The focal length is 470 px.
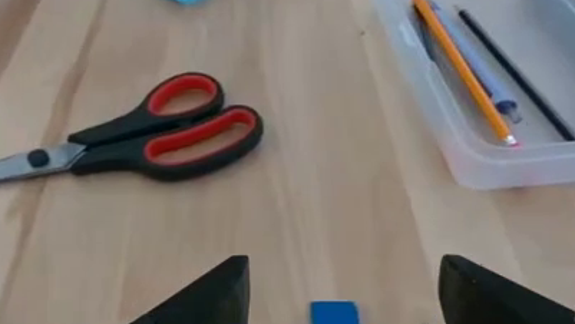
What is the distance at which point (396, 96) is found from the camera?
0.303 m

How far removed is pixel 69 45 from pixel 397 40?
218 millimetres

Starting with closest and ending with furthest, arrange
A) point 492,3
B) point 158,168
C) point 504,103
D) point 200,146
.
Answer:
point 158,168 → point 200,146 → point 504,103 → point 492,3

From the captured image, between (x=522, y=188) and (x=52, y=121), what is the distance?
26.7 cm

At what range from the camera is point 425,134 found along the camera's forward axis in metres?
0.281

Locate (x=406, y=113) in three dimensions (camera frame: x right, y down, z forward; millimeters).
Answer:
(75, -30, 293)

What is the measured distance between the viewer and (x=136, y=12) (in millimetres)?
348

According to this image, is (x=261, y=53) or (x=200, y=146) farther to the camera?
(x=261, y=53)

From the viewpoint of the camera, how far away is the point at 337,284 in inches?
8.21

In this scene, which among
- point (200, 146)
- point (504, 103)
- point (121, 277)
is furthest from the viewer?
point (504, 103)

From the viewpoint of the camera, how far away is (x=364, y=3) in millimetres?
381

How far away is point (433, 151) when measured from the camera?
27.2cm

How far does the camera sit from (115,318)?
19.0 cm

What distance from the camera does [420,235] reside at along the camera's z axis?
9.04 inches

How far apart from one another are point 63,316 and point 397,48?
0.252 m

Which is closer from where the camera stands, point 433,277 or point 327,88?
point 433,277

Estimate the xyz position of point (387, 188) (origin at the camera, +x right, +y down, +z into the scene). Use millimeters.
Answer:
(54, 15, 250)

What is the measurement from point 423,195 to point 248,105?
117 mm

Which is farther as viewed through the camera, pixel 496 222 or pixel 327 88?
pixel 327 88

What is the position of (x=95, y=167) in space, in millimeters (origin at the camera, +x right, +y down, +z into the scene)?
(-98, 3, 240)

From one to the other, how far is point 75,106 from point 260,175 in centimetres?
11.9

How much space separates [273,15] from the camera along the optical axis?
35.9cm
